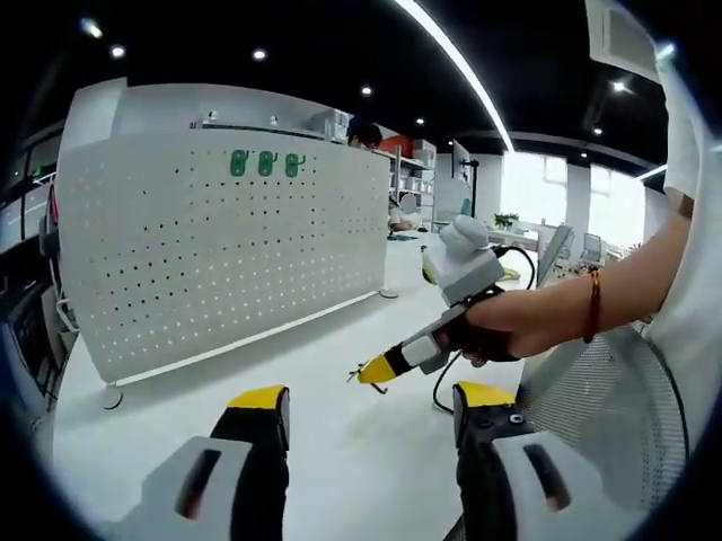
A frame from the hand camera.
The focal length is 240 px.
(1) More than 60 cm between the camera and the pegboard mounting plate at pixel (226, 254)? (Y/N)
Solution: N
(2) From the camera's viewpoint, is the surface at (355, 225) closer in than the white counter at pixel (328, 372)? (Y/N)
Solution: N
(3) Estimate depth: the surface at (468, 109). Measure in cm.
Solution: 328
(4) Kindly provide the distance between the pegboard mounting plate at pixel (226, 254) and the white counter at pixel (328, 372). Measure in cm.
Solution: 25
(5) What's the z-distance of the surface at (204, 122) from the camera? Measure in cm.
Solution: 137
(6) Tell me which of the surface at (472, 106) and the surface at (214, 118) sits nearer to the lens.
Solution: surface at (214, 118)
